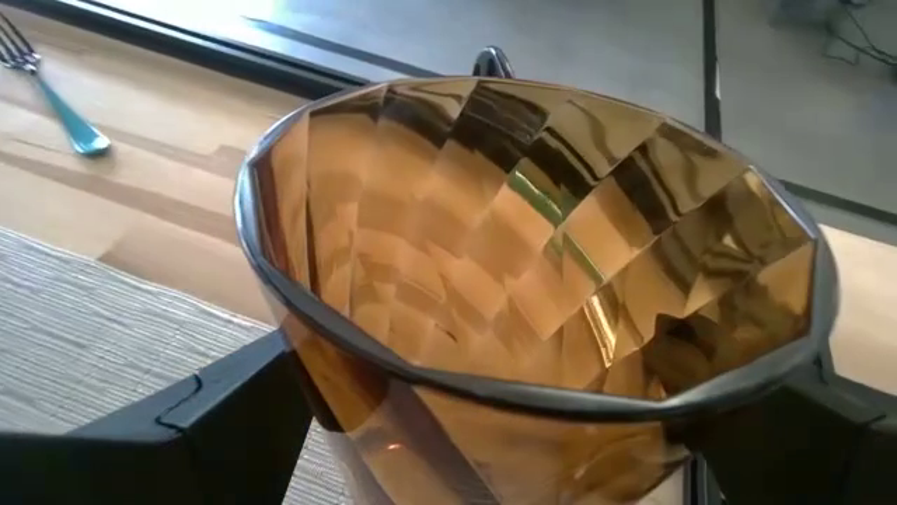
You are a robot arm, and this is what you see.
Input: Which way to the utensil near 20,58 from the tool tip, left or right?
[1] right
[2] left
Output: [2]
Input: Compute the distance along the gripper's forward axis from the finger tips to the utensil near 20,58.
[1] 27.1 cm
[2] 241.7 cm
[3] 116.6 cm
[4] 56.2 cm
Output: [1]
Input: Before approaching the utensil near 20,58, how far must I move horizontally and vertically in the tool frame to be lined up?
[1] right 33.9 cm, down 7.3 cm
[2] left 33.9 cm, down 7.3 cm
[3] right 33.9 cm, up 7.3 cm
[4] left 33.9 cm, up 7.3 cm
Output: [4]
